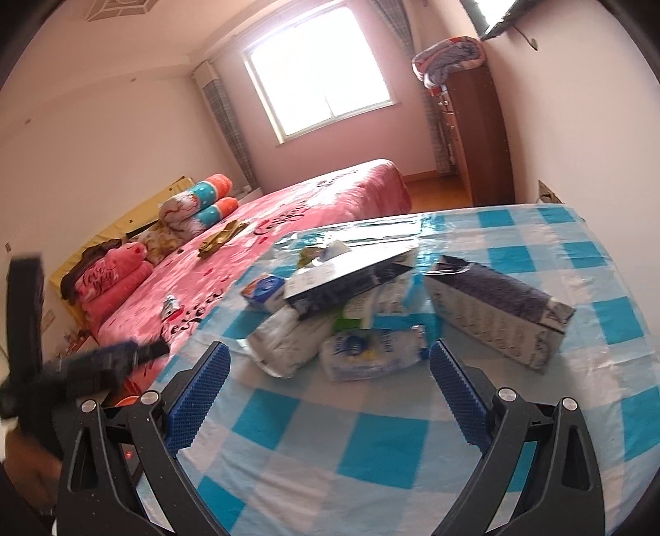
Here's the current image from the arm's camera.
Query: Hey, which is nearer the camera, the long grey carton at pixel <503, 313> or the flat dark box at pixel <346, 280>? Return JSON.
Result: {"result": "long grey carton"}
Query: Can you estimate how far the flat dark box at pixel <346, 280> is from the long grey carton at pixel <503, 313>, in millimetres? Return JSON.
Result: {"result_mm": 144}
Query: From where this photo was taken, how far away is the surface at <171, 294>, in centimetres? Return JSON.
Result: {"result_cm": 97.8}
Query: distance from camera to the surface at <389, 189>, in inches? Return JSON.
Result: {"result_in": 54.4}
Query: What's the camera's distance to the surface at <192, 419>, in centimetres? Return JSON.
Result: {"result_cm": 7.0}
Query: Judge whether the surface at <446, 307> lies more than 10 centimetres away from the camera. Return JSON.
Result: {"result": true}
